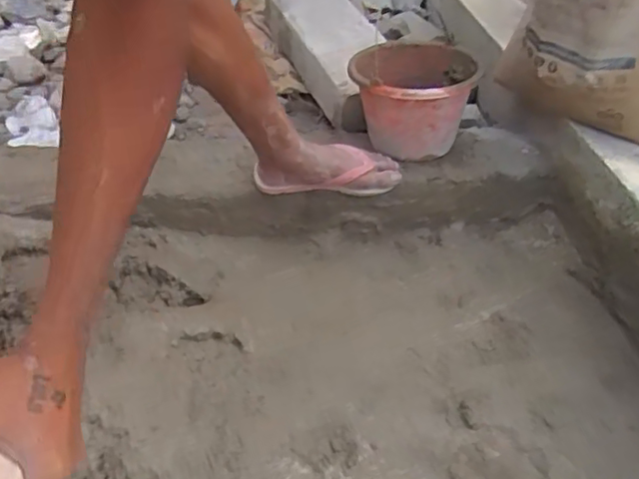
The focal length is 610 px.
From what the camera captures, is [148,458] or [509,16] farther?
[509,16]

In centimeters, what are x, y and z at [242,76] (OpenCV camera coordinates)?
(-10.0, -21.1, 79.3)

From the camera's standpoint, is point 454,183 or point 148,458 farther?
point 454,183

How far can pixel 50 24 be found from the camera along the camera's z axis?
1573 millimetres

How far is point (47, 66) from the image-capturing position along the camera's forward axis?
1.463 meters

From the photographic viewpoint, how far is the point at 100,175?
0.384 meters

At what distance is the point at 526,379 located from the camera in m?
0.888

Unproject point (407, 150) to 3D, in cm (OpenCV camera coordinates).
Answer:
(16.0, -16.2, 111.0)

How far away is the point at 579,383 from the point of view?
0.871m

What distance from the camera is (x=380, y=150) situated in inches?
43.40

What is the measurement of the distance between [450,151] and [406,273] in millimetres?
244

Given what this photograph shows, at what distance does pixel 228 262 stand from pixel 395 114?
377 mm

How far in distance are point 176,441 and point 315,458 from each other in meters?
0.176

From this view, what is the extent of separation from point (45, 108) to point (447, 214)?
0.887 metres

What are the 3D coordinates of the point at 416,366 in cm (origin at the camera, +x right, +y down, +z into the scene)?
(14.4, 18.8, 90.4)

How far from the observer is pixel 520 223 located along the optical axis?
1128 millimetres

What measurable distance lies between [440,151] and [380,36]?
0.460 m

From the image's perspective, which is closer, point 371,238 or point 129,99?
point 129,99

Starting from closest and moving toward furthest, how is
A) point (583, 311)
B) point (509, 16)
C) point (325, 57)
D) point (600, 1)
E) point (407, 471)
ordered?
point (407, 471), point (600, 1), point (583, 311), point (325, 57), point (509, 16)

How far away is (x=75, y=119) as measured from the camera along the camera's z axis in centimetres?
38.8

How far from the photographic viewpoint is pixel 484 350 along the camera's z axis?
935mm

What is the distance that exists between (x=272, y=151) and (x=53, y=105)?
670 millimetres

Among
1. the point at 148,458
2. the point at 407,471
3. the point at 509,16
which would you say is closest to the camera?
the point at 148,458
